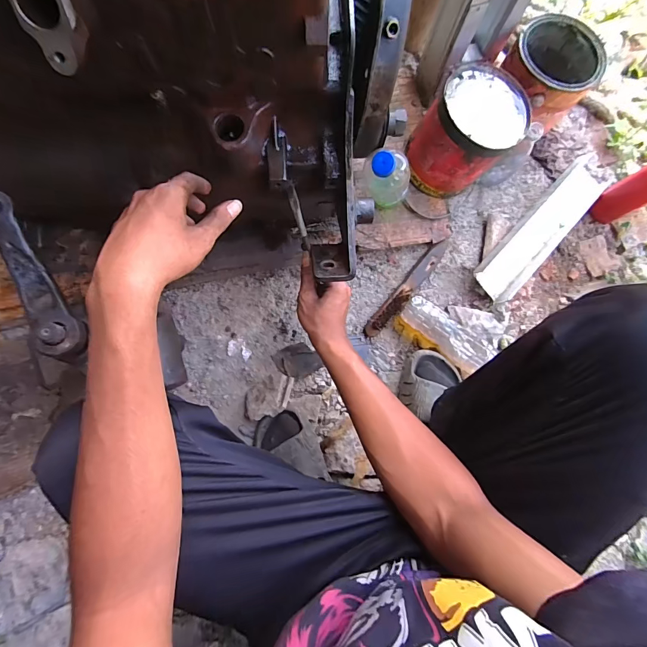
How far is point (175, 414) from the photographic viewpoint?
0.363 meters

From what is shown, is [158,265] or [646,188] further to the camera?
[646,188]

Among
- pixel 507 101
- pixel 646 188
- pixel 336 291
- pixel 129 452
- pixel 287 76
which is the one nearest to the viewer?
pixel 129 452

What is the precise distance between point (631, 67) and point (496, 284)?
2.746ft

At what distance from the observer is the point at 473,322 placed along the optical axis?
68.1 cm

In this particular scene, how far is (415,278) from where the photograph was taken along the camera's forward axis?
69.1cm

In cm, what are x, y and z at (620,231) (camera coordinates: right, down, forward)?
(59.2, -18.6, 72.6)

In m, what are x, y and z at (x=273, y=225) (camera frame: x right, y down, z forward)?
(-0.093, -0.181, 0.649)

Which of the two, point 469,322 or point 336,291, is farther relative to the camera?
point 469,322

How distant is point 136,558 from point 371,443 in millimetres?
248

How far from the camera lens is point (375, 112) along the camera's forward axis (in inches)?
17.40

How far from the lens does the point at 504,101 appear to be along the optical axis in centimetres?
56.5

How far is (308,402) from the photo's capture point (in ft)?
2.207

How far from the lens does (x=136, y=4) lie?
26.2 centimetres

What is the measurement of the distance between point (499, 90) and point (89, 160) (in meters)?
0.608

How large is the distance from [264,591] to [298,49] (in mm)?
533

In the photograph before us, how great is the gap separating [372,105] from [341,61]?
0.076m

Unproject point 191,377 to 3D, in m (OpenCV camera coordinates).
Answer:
(-0.243, 0.099, 0.650)

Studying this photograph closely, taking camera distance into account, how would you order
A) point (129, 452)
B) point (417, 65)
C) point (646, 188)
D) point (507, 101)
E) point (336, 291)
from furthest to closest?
point (417, 65) > point (646, 188) > point (507, 101) > point (336, 291) > point (129, 452)

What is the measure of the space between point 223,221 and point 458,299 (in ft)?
1.741

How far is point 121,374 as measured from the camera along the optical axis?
0.257 metres

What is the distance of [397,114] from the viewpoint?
517 mm

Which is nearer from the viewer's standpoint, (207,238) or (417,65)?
(207,238)
